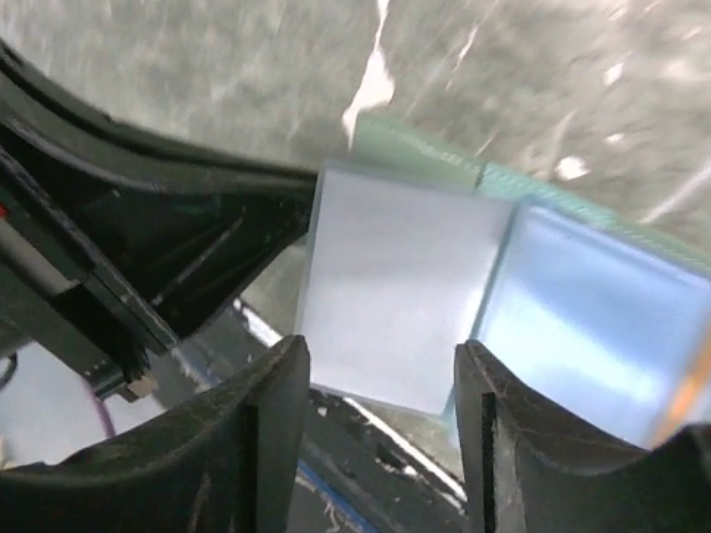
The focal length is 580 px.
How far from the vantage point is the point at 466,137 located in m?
0.191

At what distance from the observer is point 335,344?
20.4 centimetres

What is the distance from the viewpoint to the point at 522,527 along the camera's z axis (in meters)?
0.071

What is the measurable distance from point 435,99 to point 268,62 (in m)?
0.086

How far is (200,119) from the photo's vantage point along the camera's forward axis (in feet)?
0.944

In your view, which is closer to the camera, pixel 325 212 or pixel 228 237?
pixel 325 212

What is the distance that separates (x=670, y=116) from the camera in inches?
5.83

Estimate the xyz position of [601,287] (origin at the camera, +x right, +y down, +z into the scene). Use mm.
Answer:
(76, 6, 172)

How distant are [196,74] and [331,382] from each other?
164 mm

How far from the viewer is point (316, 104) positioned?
23.3 cm

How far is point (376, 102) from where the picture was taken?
8.39 inches

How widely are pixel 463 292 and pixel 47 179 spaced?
0.127m

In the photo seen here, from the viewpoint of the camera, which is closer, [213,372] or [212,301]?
[212,301]

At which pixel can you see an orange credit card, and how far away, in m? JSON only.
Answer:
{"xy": [708, 357], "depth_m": 0.155}

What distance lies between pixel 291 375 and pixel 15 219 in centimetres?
8.2

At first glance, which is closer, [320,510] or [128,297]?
[128,297]

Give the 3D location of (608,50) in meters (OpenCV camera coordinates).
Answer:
(0.070, -0.060, 0.155)

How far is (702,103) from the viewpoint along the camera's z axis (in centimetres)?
14.2
